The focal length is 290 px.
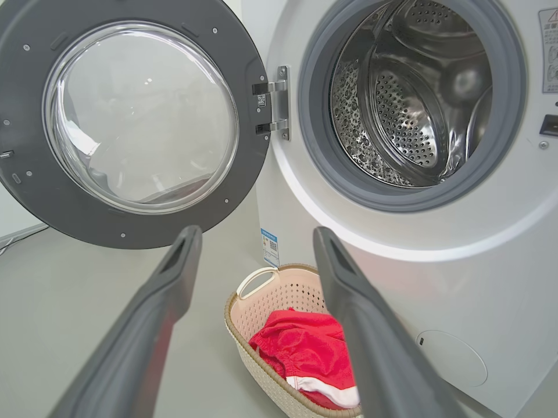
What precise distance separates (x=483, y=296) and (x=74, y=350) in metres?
0.816

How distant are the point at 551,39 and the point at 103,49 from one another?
0.517 m

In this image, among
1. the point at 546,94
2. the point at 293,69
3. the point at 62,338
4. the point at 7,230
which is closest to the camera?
the point at 546,94

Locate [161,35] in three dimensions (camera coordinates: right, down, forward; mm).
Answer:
(-168, -247, 398)

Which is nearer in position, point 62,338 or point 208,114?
point 208,114

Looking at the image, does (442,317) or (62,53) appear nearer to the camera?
(62,53)

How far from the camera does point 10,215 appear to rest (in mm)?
892

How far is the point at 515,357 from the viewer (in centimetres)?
42.1

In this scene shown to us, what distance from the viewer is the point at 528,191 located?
1.201 feet

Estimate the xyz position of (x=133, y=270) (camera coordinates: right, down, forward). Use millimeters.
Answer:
(-469, 194, 859)

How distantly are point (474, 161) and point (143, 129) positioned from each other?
465mm

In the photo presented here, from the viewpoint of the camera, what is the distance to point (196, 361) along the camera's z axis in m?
0.578

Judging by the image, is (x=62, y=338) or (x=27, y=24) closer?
(x=27, y=24)

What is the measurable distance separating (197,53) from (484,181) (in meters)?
0.432

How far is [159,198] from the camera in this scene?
1.512 feet

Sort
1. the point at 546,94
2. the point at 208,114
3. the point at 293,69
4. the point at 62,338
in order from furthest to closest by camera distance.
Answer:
the point at 62,338 → the point at 293,69 → the point at 208,114 → the point at 546,94

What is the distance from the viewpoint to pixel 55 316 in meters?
0.680

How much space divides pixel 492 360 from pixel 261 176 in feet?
1.783

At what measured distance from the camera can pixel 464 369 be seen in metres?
0.487

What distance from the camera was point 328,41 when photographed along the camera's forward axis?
482mm

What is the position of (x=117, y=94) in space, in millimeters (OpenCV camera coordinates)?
(-233, -167, 394)

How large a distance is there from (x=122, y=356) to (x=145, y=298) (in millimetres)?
18

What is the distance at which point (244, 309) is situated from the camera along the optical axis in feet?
1.859
